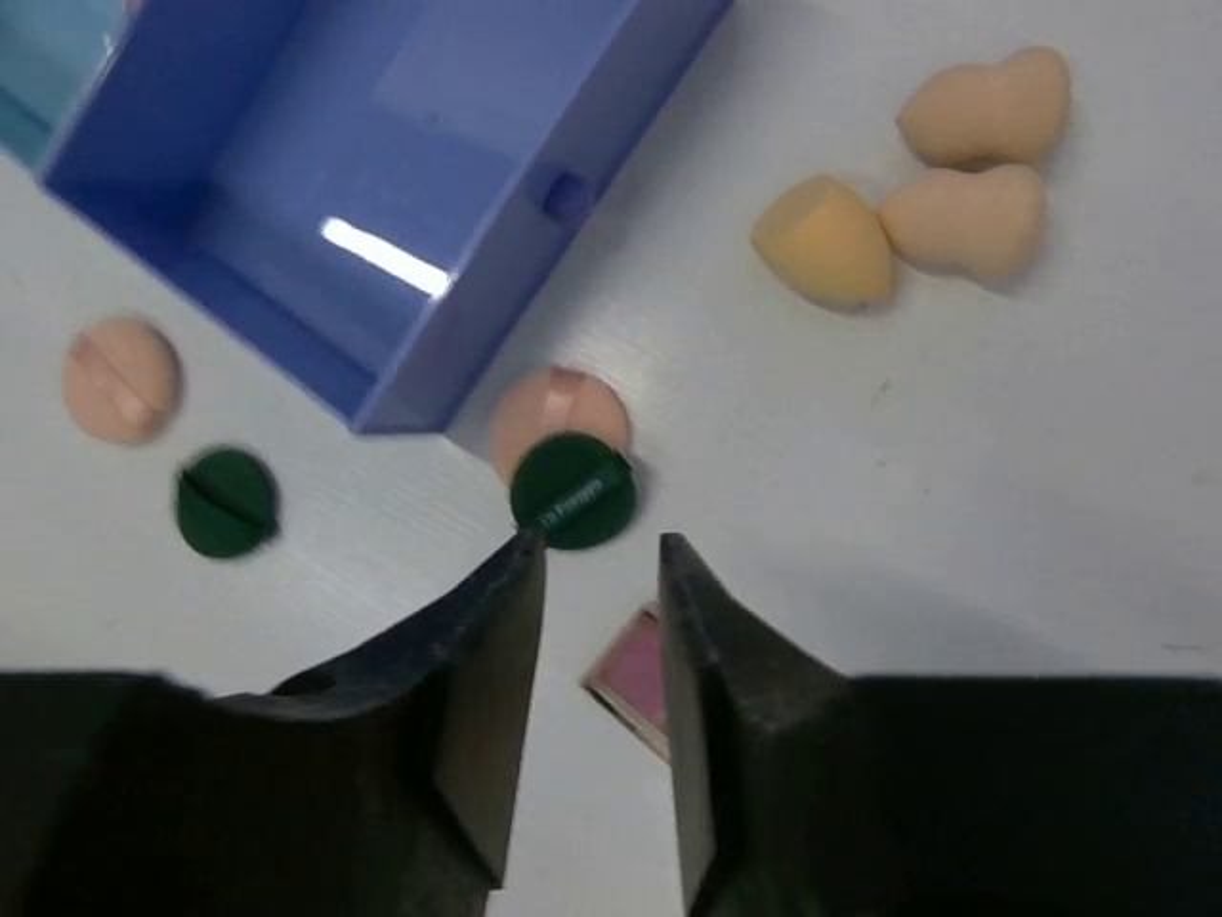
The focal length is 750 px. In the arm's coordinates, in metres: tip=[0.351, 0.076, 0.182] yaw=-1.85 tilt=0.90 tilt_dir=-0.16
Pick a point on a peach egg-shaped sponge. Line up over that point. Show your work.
Peach egg-shaped sponge: at (821, 239)
Where the gripper would land: (677, 505)
Gap right in the picture ≈ 0.055 m
Gap up in the picture ≈ 0.097 m
Picture right, in the arm's axes = (cos(yaw), sin(yaw)) = (cos(-1.85), sin(-1.85)) = (-0.276, -0.961)
Picture up, in the arm's axes = (-sin(yaw), cos(yaw)) = (0.961, -0.276)
Move = gap right × picture right + gap up × picture up = 0.055 × (-0.276, -0.961) + 0.097 × (0.961, -0.276) = (0.078, -0.080) m
Target = tip + move = (0.351, 0.076) + (0.078, -0.080) = (0.429, -0.004) m
Length of the move = √(0.078² + (-0.080)²) = 0.112 m
Lined up before the move (within 0.02 m)? 0.112 ≥ 0.02, so no
